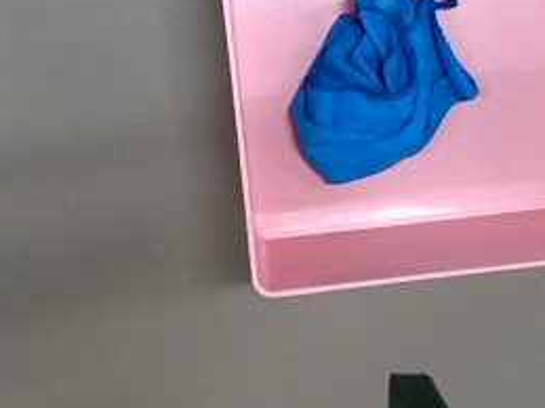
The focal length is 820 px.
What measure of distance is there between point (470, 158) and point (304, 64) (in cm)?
15.4

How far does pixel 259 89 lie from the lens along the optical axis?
637 millimetres

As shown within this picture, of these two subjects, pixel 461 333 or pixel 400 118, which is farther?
pixel 461 333

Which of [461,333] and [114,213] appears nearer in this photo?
[114,213]

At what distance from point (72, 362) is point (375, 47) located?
0.353m

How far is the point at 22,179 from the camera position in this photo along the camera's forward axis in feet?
2.095

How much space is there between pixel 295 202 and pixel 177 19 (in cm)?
17.3

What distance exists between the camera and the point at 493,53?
2.119 ft

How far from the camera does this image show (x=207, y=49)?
2.055ft

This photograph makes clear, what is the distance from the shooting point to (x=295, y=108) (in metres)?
0.629

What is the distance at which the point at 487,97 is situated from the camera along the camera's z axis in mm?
654

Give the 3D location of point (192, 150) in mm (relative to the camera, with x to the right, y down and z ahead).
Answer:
(-64, -44, 645)

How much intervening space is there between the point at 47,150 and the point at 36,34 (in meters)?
0.092

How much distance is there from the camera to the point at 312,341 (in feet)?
2.275

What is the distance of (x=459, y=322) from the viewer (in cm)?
70.1

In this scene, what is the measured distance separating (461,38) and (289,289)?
0.239 metres

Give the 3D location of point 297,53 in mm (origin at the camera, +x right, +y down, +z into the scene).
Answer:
(19, -118, 633)

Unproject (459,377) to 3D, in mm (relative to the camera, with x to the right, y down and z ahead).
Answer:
(153, 141, 713)

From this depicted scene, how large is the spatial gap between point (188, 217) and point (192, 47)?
137 millimetres

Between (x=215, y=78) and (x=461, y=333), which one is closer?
(x=215, y=78)

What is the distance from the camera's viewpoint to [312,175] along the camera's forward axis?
65.8cm
